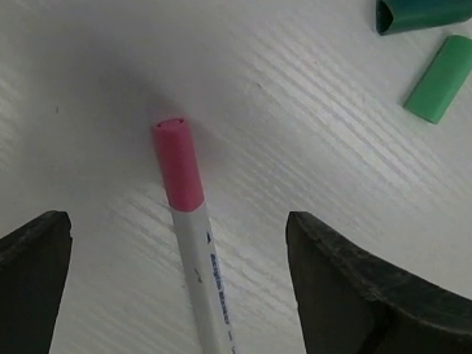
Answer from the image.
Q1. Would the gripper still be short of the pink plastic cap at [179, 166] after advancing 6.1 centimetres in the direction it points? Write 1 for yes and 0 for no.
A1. 0

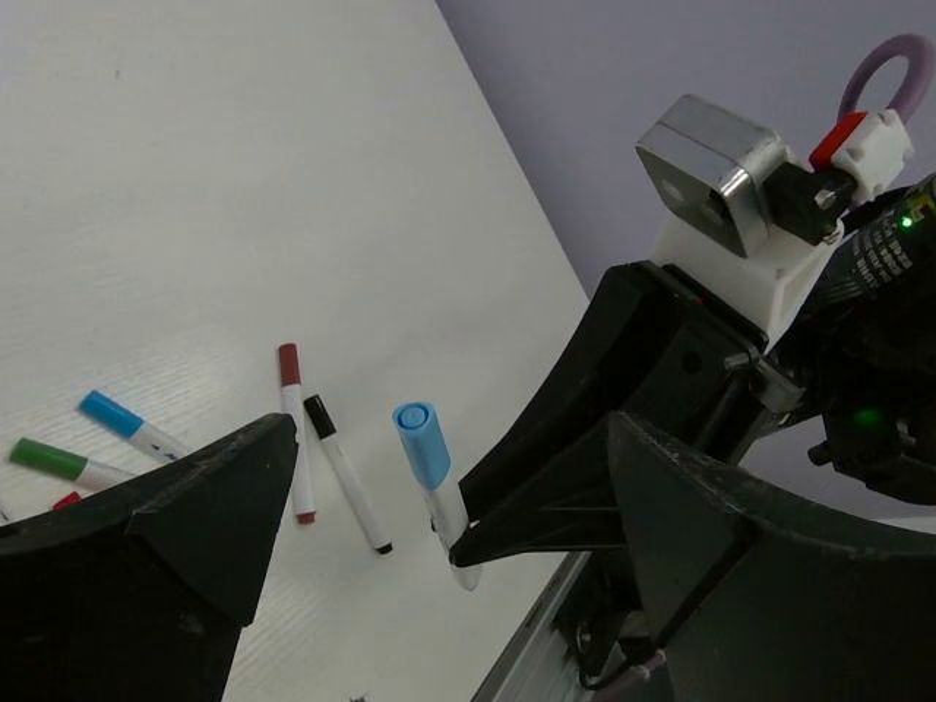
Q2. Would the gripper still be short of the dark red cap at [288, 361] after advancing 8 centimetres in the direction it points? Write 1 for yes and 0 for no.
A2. 1

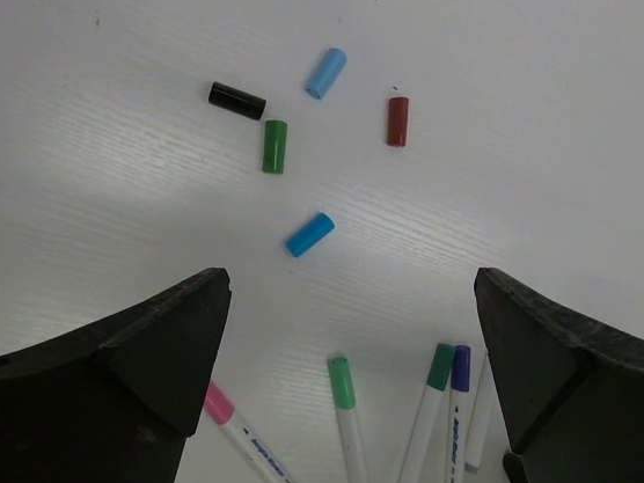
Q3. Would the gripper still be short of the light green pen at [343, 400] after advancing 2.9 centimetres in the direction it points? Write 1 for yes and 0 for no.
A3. 0

